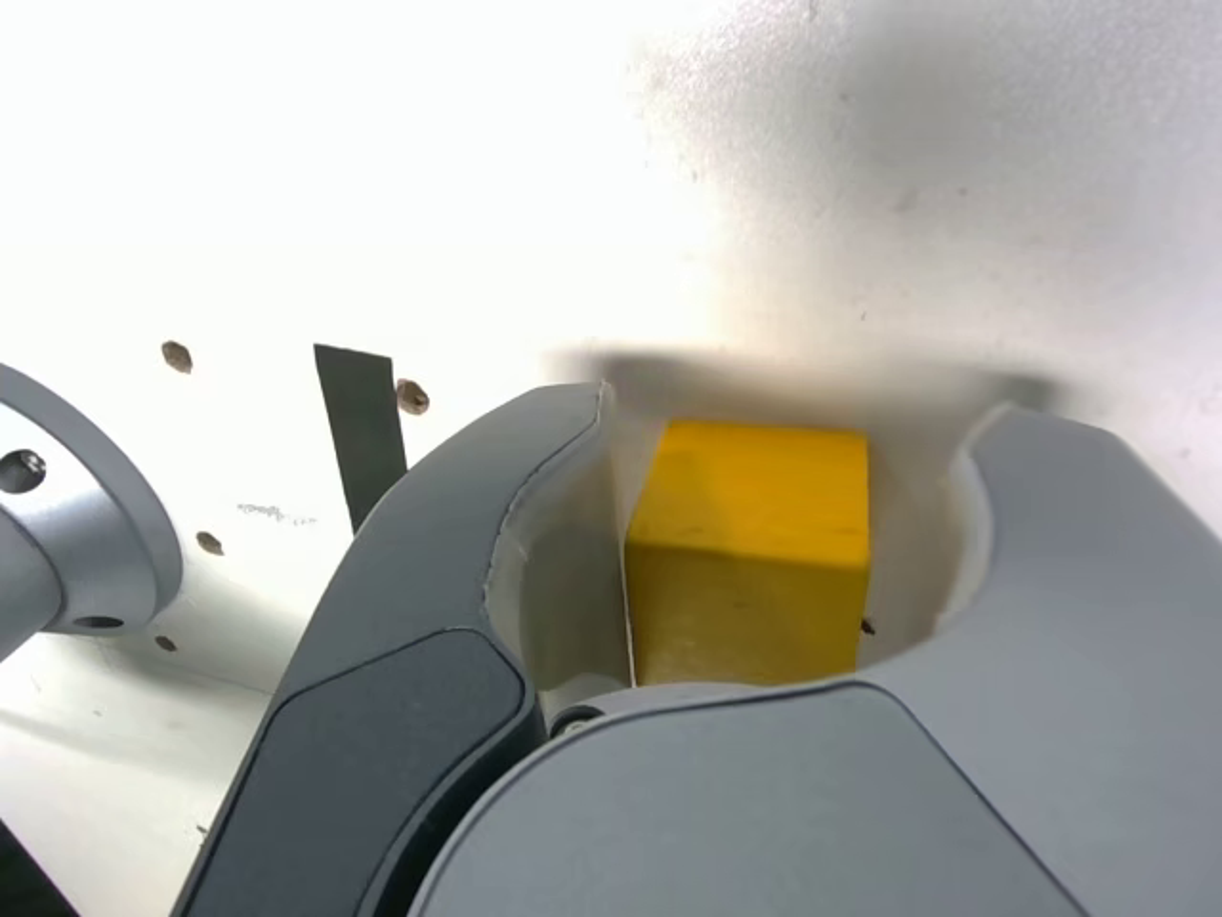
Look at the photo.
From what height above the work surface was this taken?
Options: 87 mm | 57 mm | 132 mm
132 mm
